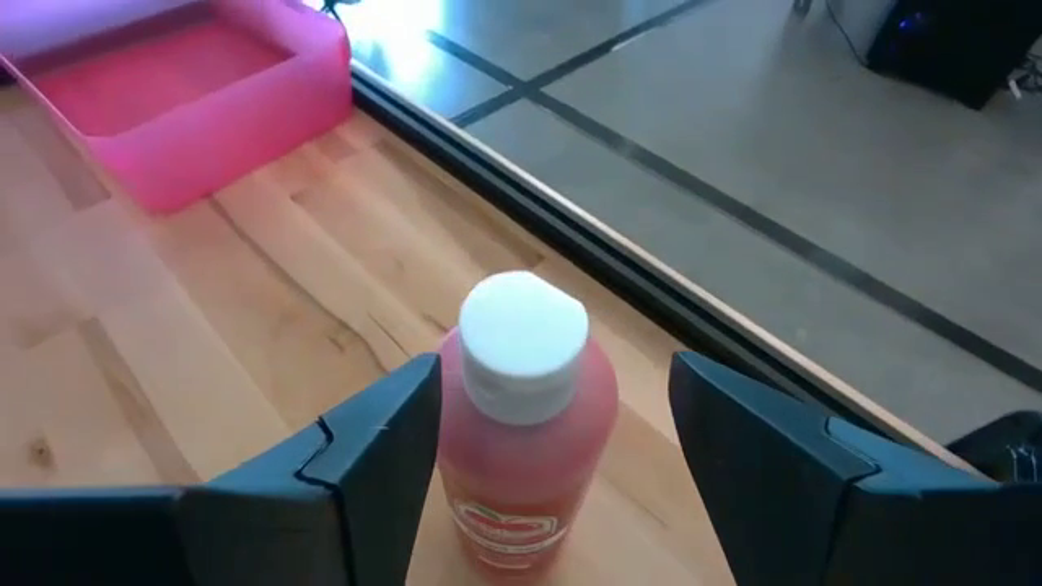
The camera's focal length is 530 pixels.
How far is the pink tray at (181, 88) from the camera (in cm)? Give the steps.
Physical size: about 25.0 cm
Opposite edges: (48, 106), (350, 106)
Apparent size = 350 - 48 = 302 px
Depth = focal length * physical size / apparent size = 530 * 25.0 / 302 = 43.9 cm
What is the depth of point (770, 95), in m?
1.976
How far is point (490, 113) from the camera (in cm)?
188.3
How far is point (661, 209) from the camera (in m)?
1.592
